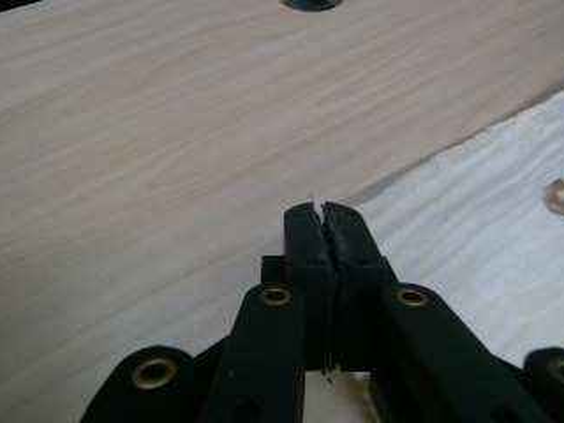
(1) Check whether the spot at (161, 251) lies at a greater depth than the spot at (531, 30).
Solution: Nope
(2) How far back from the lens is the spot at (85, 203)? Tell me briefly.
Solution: 0.175 m from the camera.
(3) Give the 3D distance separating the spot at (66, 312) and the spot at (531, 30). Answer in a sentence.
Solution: That's roughly 0.315 m.
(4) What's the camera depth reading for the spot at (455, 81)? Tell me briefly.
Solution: 0.223 m from the camera.
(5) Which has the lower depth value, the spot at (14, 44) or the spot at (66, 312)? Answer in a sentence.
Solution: The spot at (66, 312) is nearer.
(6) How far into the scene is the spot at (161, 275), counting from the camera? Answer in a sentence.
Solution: That's 0.158 m.
